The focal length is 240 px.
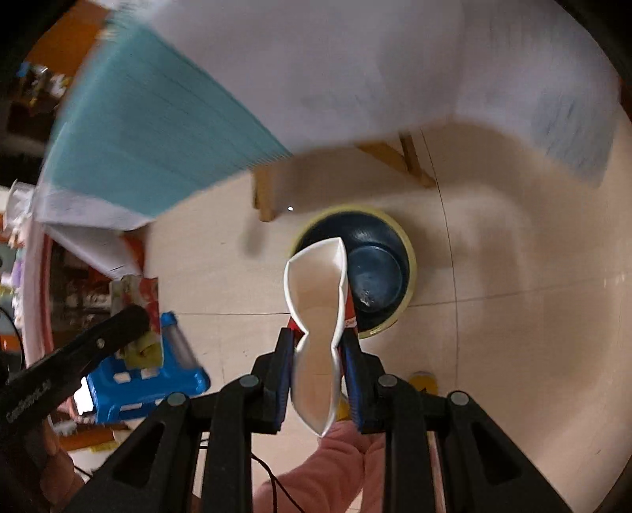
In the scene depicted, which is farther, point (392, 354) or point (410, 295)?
point (392, 354)

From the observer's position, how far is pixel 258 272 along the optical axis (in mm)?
777

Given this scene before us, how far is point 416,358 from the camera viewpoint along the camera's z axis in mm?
572

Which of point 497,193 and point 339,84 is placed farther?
point 497,193

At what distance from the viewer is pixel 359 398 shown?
0.07m

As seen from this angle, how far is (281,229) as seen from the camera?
75.8 centimetres

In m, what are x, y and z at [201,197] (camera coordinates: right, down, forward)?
(-0.505, -0.327, 0.937)

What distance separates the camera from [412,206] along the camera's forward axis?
23.93 inches

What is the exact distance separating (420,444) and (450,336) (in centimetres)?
60.5

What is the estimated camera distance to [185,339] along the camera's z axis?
2.958ft

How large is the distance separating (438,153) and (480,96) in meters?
0.60

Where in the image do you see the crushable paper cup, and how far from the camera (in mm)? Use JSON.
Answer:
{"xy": [317, 316], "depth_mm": 119}

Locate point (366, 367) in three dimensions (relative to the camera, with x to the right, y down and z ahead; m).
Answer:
(0.019, 0.037, 0.087)

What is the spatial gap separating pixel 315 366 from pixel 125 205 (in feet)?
0.88

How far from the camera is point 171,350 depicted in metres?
0.83

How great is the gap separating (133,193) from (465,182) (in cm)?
72.7

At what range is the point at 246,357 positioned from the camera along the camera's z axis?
0.77m

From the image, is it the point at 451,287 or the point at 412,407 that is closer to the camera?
the point at 412,407
